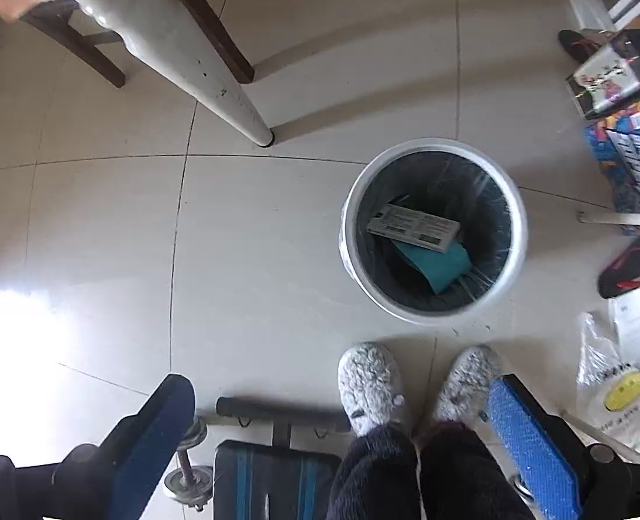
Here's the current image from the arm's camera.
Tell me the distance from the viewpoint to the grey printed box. 57.5 centimeters
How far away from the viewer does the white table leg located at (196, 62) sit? 35.9 centimeters
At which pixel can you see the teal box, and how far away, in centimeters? (434, 261), 54.6 centimeters
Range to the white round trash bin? 43.3 centimeters
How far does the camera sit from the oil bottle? not found
